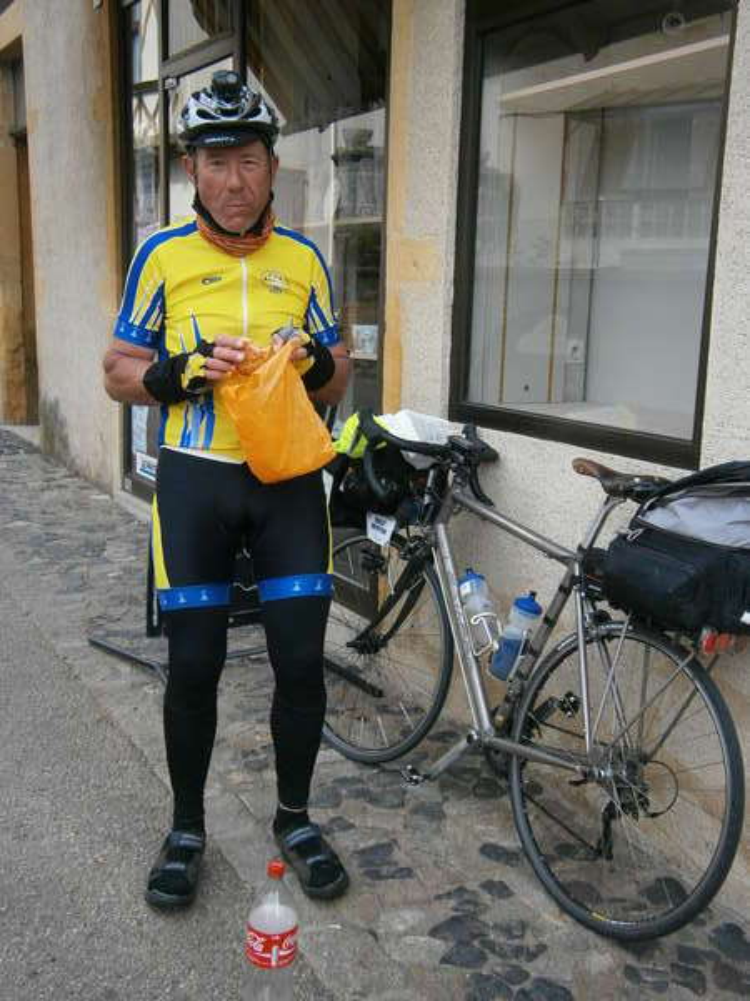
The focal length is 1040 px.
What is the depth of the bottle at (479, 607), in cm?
278.6
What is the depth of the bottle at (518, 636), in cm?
264.3
